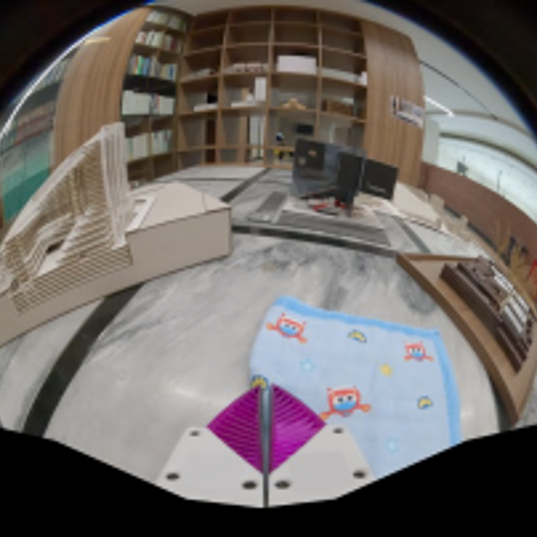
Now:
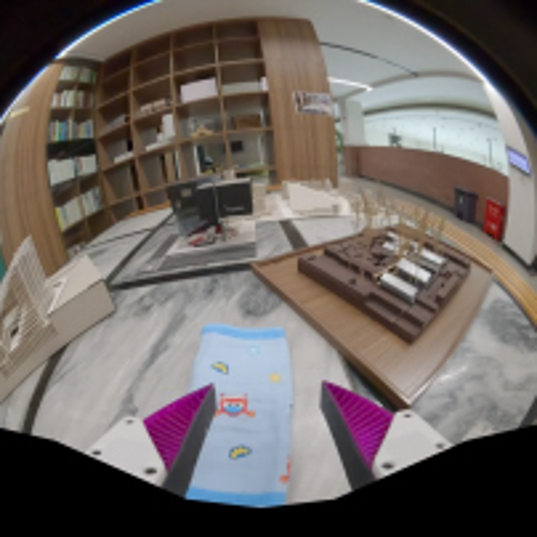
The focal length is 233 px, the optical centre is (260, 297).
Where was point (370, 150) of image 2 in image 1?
[440, 171]
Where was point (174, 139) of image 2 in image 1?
[263, 103]
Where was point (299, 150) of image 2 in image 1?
[386, 151]
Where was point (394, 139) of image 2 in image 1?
[462, 168]
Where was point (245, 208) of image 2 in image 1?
[387, 192]
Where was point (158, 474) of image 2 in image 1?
on the gripper
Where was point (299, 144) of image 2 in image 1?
[387, 146]
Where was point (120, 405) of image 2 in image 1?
hidden
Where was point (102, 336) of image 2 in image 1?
[213, 285]
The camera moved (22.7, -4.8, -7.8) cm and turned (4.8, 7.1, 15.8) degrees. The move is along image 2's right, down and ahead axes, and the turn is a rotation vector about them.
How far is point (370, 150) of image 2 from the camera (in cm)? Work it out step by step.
In image 1: (440, 171)
Lens distortion: too large to triangulate
Depth ≈ 486.7 cm
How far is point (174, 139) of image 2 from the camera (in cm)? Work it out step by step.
In image 1: (263, 103)
Lens distortion: too large to triangulate
Depth ≈ 206.7 cm
